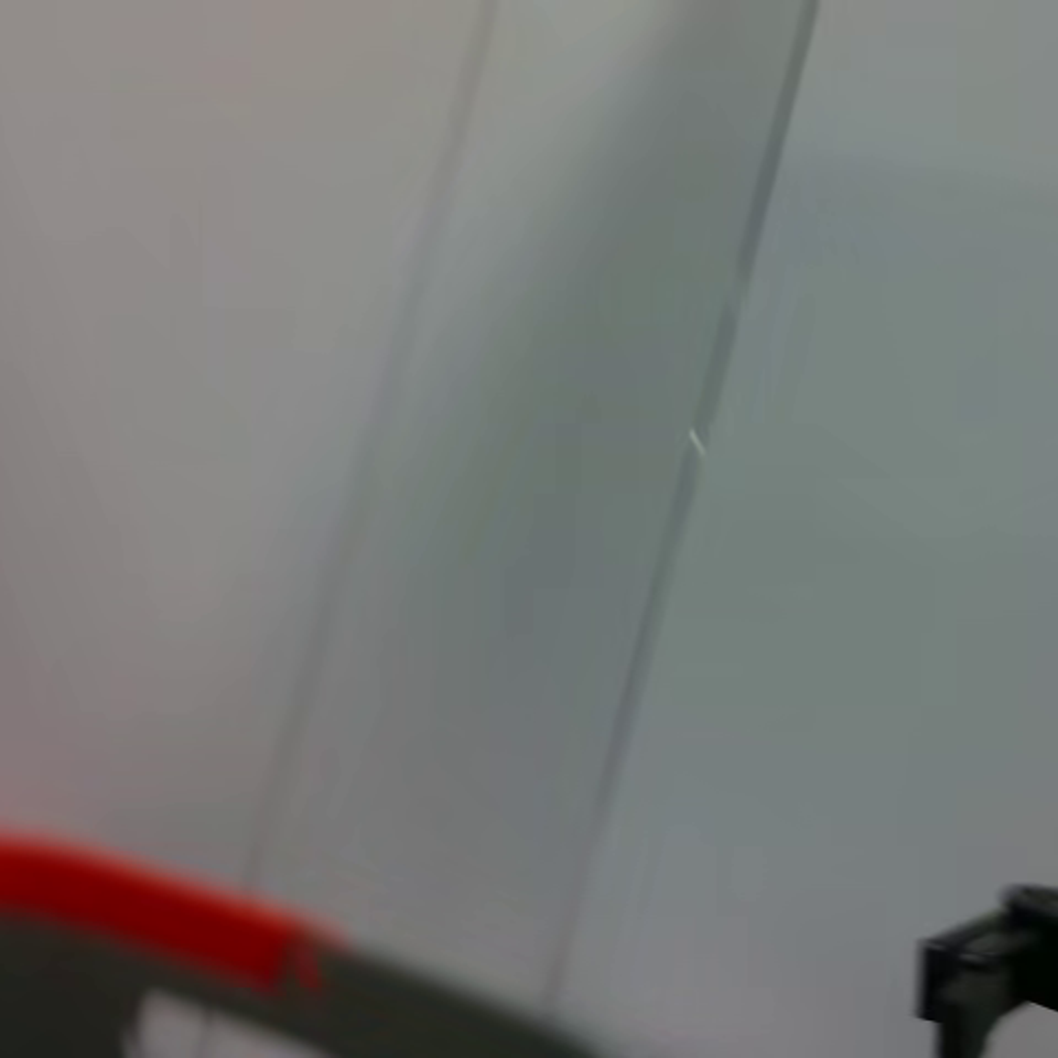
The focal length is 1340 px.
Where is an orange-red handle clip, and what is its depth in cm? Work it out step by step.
Location: (124, 904)
Edges: (132, 943), (153, 869)
Span in the image = √((153 − 132)² + (943 − 869)²) = 77 px
True span ≈ 2.4 cm
Distance = focal length × true span ÷ span in the image = 1340 × 2.4 ÷ 77 = 41.8 cm
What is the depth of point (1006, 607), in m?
0.883
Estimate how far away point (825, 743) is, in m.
0.911
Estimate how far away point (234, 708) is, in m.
0.589
